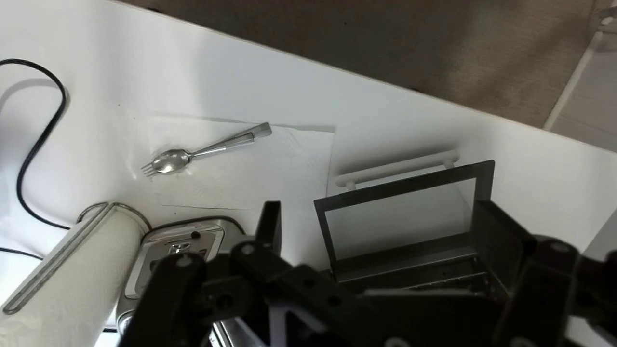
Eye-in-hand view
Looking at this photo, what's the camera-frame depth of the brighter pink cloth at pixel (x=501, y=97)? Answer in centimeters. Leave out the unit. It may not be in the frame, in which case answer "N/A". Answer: N/A
